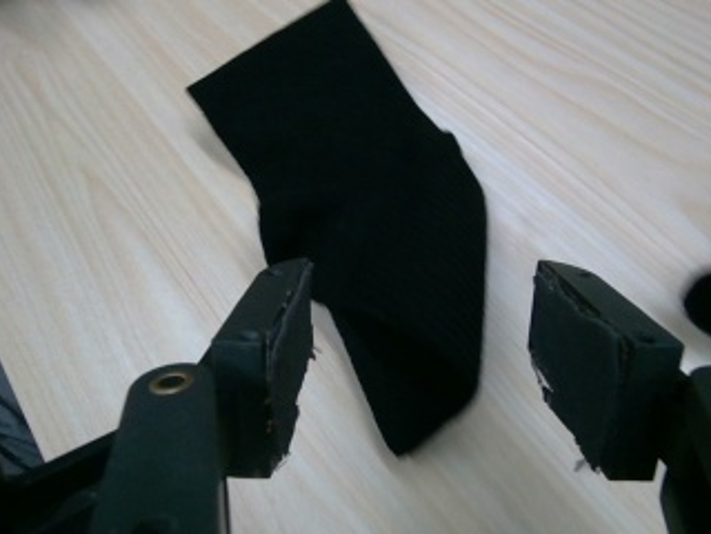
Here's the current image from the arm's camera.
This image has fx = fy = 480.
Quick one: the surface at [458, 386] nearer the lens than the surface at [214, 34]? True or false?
True.
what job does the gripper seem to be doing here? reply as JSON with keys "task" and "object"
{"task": "pick up", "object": "black sock"}
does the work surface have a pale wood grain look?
Yes, pale wood grain
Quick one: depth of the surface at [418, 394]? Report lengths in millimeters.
164 mm.
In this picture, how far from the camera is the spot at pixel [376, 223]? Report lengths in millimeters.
184 mm.
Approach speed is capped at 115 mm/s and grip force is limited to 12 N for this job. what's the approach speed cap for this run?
The approach speed is capped at 115 mm/s.
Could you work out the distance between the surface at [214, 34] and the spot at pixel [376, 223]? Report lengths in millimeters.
152 mm.
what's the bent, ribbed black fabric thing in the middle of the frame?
A black sock
